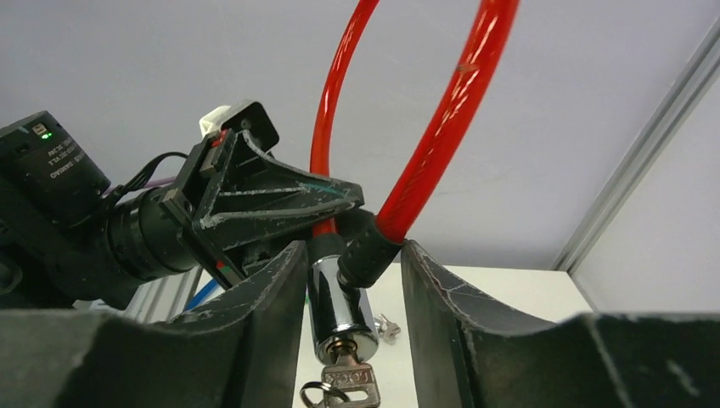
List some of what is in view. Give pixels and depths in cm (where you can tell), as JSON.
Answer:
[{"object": "key", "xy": [345, 380], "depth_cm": 11.7}, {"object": "red cable", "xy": [450, 110]}, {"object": "barrel", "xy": [338, 310], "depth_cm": 13.6}]

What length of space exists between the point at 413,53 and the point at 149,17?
0.34 m

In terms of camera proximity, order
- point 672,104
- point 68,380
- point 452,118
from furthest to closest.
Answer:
point 672,104 → point 452,118 → point 68,380

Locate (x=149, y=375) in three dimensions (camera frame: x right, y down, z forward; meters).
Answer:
(-0.022, 0.018, 0.039)

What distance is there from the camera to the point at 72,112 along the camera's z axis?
0.52m

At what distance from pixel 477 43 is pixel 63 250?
25.7cm

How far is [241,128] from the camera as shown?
287mm

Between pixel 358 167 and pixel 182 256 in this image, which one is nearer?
pixel 182 256

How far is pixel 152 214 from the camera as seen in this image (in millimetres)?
218

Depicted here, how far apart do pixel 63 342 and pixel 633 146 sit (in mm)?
765

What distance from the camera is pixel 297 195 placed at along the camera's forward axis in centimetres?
20.0

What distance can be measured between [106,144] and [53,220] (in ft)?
1.35

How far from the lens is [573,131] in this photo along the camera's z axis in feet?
1.94

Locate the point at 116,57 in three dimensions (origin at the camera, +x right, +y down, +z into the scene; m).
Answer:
(-0.316, -0.193, 0.476)

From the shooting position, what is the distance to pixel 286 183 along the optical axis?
212 mm

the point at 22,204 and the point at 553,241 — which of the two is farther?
the point at 553,241

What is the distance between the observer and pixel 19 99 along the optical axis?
49.9 centimetres

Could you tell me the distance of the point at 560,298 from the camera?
68.5 centimetres
